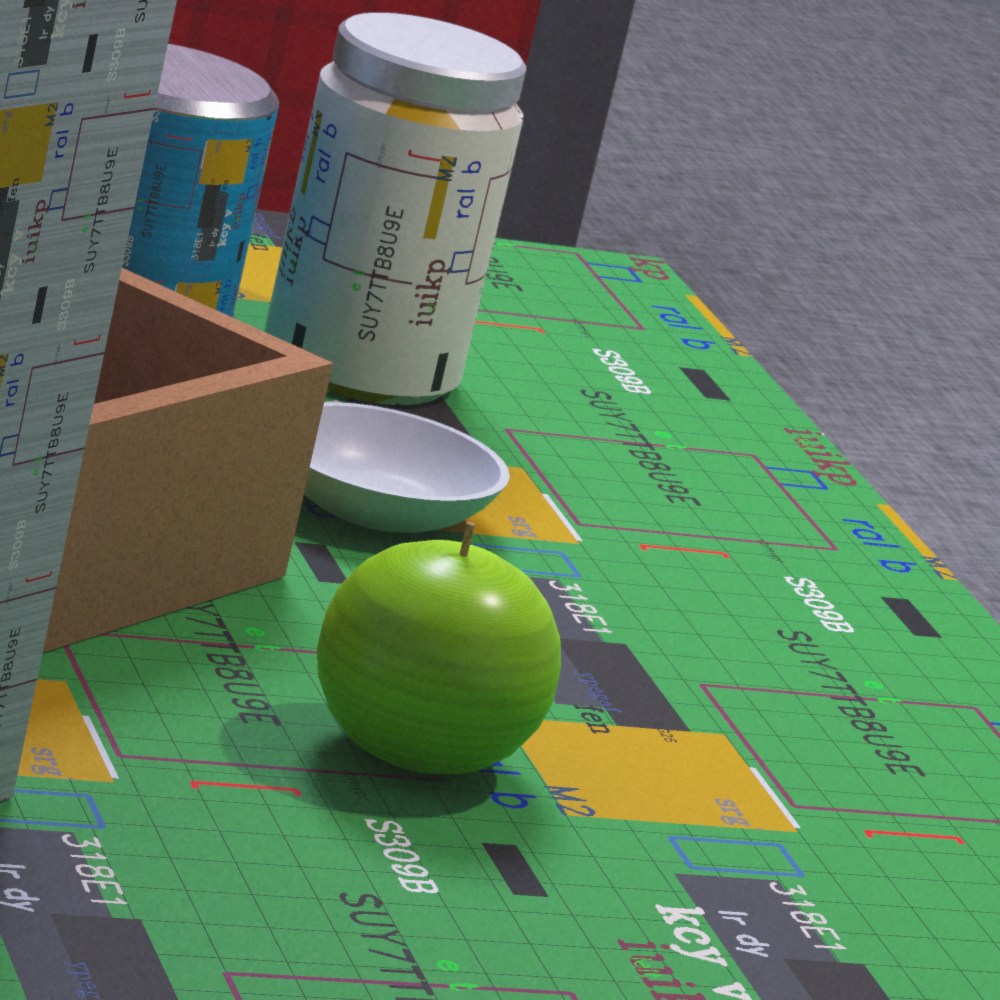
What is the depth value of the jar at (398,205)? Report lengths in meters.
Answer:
Approximately 1.62 m.
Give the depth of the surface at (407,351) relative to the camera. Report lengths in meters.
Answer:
Approximately 1.64 m.
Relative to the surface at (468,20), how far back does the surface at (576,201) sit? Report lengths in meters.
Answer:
Approximately 1.88 m.
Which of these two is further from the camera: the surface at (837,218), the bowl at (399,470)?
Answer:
The surface at (837,218).
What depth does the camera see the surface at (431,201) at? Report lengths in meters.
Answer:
Approximately 1.62 m.
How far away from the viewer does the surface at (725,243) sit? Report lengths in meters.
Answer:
Approximately 5.24 m.
